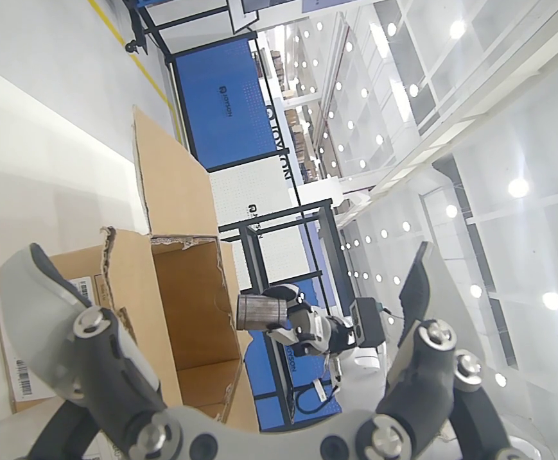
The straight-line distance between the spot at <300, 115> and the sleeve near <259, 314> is 19.9 ft.
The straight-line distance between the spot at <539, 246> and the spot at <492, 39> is 10.6 ft.
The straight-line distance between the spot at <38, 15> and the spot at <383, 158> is 19.1 ft.
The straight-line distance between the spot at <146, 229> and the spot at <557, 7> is 21.0 ft.
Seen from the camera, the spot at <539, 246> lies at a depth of 14.8 ft.
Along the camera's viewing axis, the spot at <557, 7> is 13.6 ft out.
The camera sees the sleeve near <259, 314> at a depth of 1.5 ft.
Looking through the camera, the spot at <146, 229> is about 2.1 ft away.
